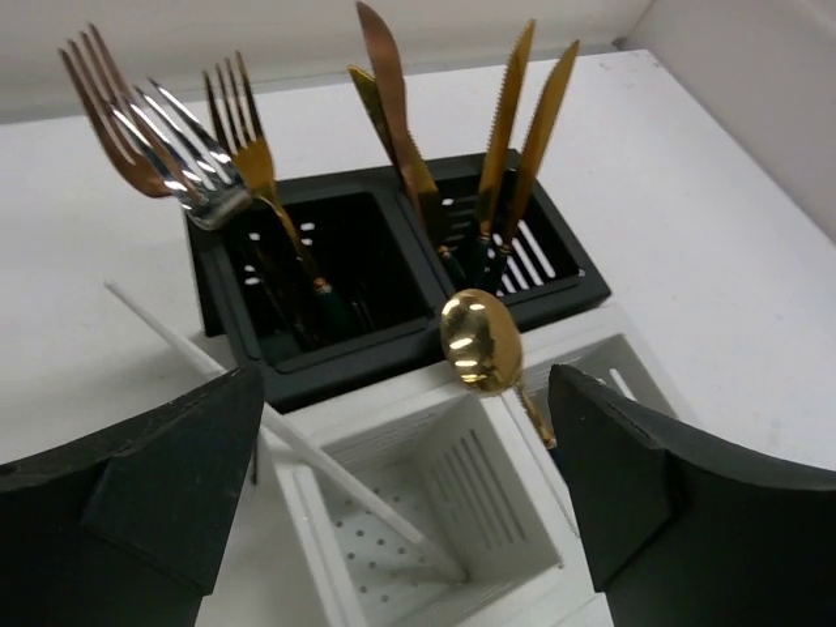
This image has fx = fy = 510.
Operator: Is pulling the silver fork near (x=210, y=190) to the left in the photo a way to move it away from the slim pale utensil near (x=448, y=568)? Return JSON.
Robot: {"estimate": "yes"}
Operator: Which side of the gold spoon near (x=480, y=333), right or left, should a spoon go if it must sit between the gold spoon near (x=480, y=333) and the silver fork near (x=210, y=190) in the picture? Return JSON.
Robot: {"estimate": "left"}
